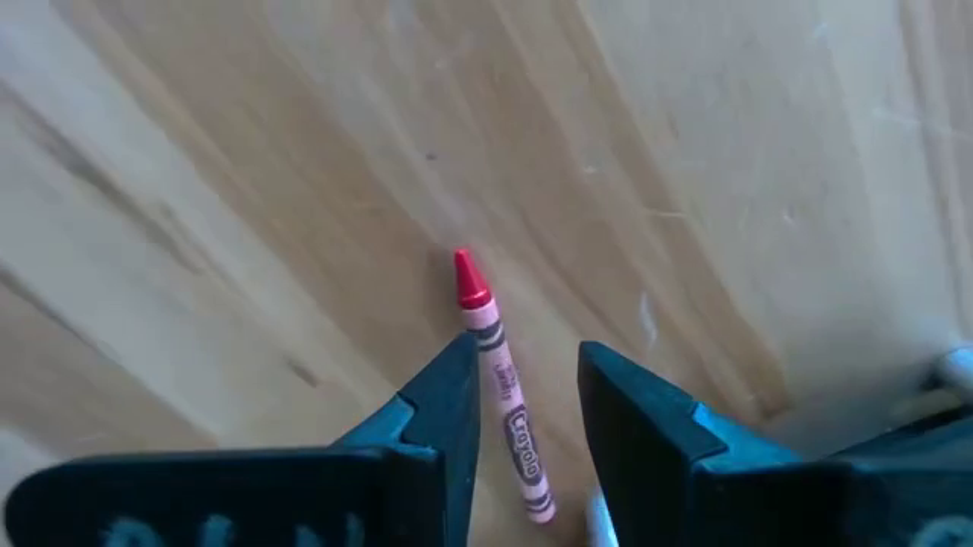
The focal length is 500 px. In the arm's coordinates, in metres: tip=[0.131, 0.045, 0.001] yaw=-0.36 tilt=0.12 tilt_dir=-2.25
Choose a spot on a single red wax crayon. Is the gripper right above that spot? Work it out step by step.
Single red wax crayon: pixel (499, 382)
Spot straight below the gripper: (540, 316)
Error right in the image ≈ -0.009 m
Error up in the image ≈ -0.017 m
Image right, in the arm's axes = (cos(yaw), sin(yaw)) = (cos(-0.36), sin(-0.36)) = (0.936, -0.352)
Image up, in the arm's axes = (-sin(yaw), cos(yaw)) = (0.352, 0.936)
Move = error right · image right + error up · image up = -0.009 · (0.936, -0.352) + (-0.017) · (0.352, 0.936) = (-0.014, -0.013) m
Target = tip + move = (0.131, 0.045) + (-0.014, -0.013) = (0.117, 0.032) m
Distance to move = √((-0.014)² + (-0.013)²) = 0.019 m
Lined up (within 0.02 m)? 0.019 < 0.02, so yes
